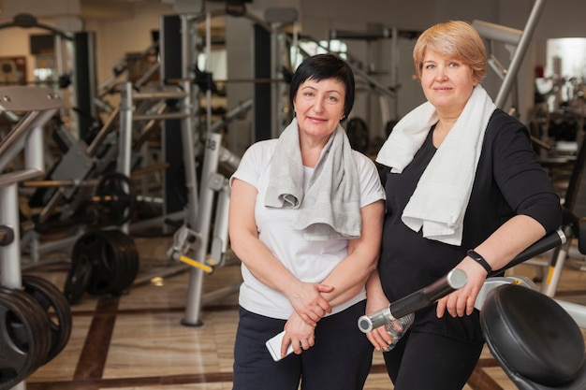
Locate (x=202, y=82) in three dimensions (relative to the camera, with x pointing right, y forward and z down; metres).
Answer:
(-0.67, 5.82, -0.83)

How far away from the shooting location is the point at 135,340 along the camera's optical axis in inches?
153

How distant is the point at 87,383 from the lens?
333 cm

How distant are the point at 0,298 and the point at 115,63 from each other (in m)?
5.29

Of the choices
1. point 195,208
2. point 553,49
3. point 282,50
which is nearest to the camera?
point 553,49

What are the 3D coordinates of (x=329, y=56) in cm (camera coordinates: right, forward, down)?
(8, 184, -32)

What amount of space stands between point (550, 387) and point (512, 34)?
242cm

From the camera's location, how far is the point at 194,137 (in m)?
6.31

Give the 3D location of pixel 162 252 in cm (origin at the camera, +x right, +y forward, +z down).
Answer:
(-98, 588, 43)

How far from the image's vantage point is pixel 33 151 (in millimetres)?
2861

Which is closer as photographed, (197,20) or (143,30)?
(197,20)

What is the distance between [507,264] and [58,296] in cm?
200

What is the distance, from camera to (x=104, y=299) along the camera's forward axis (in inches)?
181

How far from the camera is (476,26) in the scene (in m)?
3.48

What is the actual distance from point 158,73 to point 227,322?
3.93 m

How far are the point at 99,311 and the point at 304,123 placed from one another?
288 cm

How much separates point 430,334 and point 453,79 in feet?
1.86

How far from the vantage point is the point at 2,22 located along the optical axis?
271 inches

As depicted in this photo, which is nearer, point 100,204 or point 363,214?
point 363,214

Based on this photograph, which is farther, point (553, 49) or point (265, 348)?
point (553, 49)

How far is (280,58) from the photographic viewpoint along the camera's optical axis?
6.58 metres

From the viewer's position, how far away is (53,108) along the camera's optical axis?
281 cm

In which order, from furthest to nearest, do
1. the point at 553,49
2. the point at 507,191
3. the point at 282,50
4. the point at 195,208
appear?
the point at 282,50 → the point at 195,208 → the point at 553,49 → the point at 507,191
